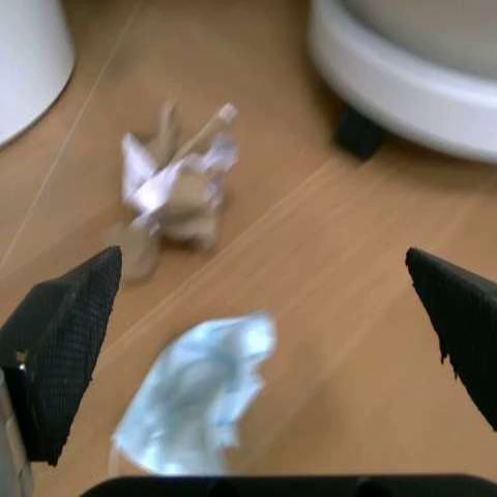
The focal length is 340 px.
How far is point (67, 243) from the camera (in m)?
0.430
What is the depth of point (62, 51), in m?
0.580
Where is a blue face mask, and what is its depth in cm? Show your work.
Location: (196, 398)
Edge pixels: (150, 369), (246, 410)
Size in the image = sqrt((246 - 150)^2 + (410 - 369)^2) = 104 px
True size: about 9.7 cm
Distance = focal length * true size / size in the image = 340 * 9.7 / 104 = 31.7 cm
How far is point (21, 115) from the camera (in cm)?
51.9
